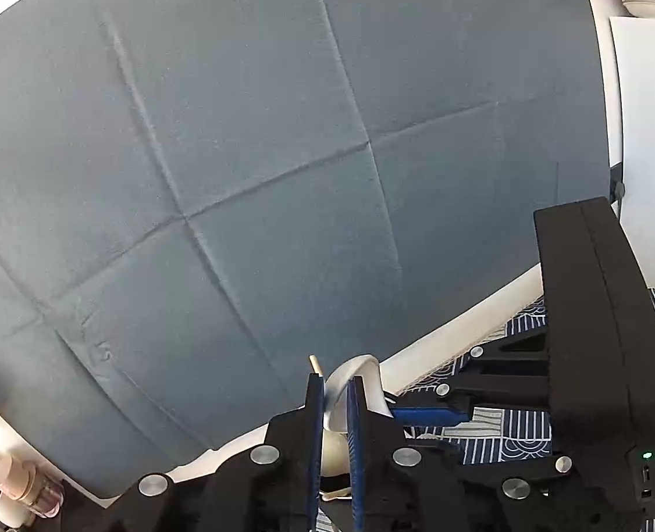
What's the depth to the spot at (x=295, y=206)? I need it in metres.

0.368

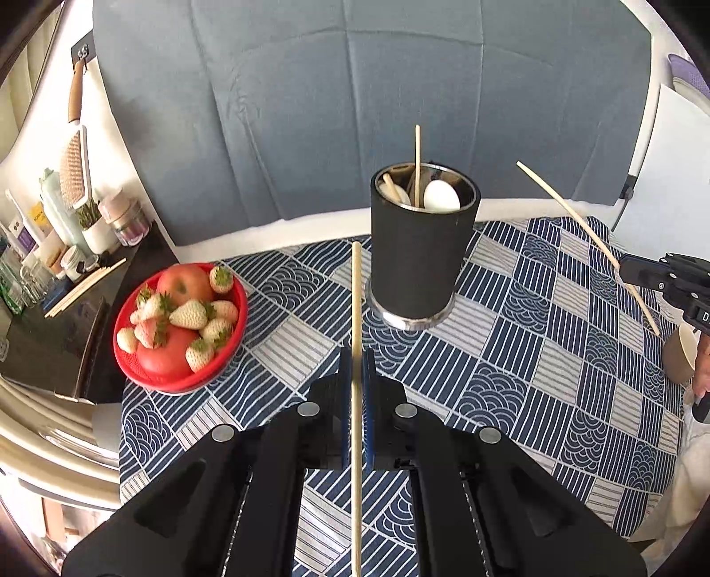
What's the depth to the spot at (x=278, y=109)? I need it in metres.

0.317

